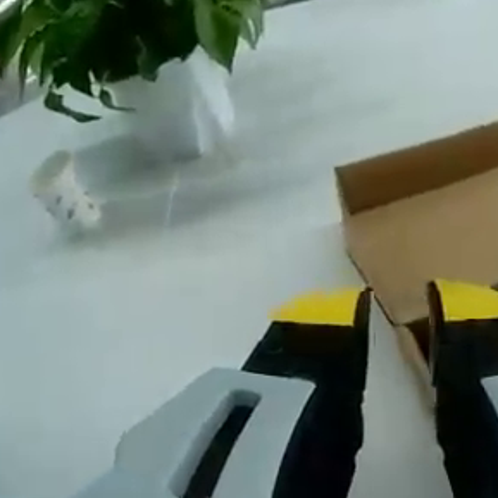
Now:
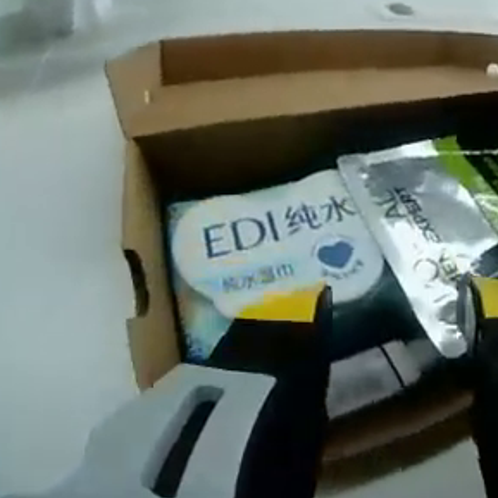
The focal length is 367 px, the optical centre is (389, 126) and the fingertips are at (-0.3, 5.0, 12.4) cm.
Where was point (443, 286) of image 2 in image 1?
out of view
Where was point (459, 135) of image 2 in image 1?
out of view
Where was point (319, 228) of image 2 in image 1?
out of view
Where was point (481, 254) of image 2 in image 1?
out of view
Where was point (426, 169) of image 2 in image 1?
out of view
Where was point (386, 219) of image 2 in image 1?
out of view
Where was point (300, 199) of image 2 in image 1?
out of view
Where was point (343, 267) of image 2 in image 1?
out of view
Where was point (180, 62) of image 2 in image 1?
[366, 188]
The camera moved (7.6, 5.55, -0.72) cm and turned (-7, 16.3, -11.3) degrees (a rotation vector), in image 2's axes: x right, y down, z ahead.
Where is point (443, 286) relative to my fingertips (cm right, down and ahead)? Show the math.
Match in image 1: out of view, so can't triangulate
Depth by eye ≈ 15.2 cm
Right of the camera ≈ 2.4 cm
Down from the camera ≈ 7.2 cm
From the fingertips = (right, down, depth) - fingertips = (2.4, 7.2, 15.2) - (-0.3, 5.0, 12.4) = (2.7, 2.2, 2.8) cm
Between the fingers? no
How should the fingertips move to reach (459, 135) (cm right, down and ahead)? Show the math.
Match in image 1: out of view, so can't triangulate
Depth by eye ≈ 23.6 cm
Right of the camera = (x - centre x) * depth / focal length = (459 - 389) * 23.6 / 367 = 4.5 cm
Down from the camera = (y - centre y) * depth / focal length = (135 - 126) * 23.6 / 367 = 0.6 cm
From the fingertips = (right, down, depth) - fingertips = (4.5, 0.6, 23.6) - (-0.3, 5.0, 12.4) = (4.8, -4.4, 11.2) cm
Between the fingers? no
